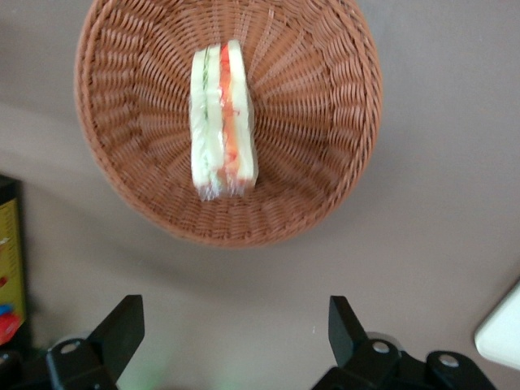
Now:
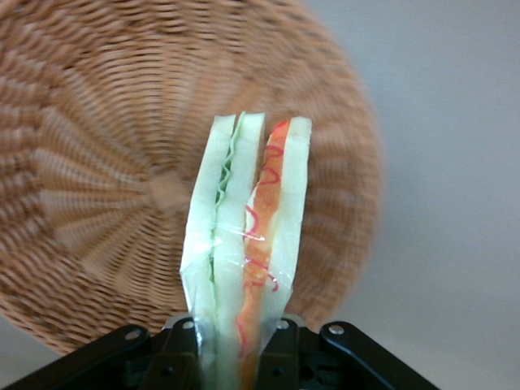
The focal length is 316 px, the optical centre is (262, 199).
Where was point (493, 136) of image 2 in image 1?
[475, 64]
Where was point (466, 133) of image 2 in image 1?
[454, 62]
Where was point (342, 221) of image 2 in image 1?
[355, 131]
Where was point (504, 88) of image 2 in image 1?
[485, 23]
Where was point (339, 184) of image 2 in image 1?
[353, 103]
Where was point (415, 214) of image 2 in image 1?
[412, 129]
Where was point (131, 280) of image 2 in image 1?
hidden
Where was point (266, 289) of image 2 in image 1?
moved
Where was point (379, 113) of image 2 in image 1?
[386, 49]
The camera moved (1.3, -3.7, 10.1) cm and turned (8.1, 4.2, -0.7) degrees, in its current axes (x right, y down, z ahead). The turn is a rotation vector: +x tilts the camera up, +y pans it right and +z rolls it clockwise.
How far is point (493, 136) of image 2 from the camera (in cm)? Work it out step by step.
In image 1: (475, 64)
Lens distortion: small
Corrected for the turn = (475, 64) rotated by (-8.1, -4.2, 0.7) degrees = (435, 121)
Shift in x = 435 − 493 = -58 px
Pixels from centre = 435 − 262 = 173 px
Depth = (focal length × move right − pixels from centre × move ahead) ÷ shift = (316 × 1.3 − 173 × 10.1) ÷ (-58) = (410.8 − 1747.3) ÷ (-58) = -1336.5 ÷ (-58) = 23.0 cm
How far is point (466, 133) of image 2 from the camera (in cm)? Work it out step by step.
In image 1: (454, 62)
Lens distortion: small
Corrected for the turn = (454, 62) rotated by (-8.1, -4.2, 0.7) degrees = (417, 118)
Shift in x = 417 − 466 = -49 px
Pixels from centre = 417 − 262 = 155 px
Depth = (focal length × move right − pixels from centre × move ahead) ÷ shift = (316 × 1.3 − 155 × 10.1) ÷ (-49) = (410.8 − 1565.5) ÷ (-49) = -1154.7 ÷ (-49) = 23.6 cm
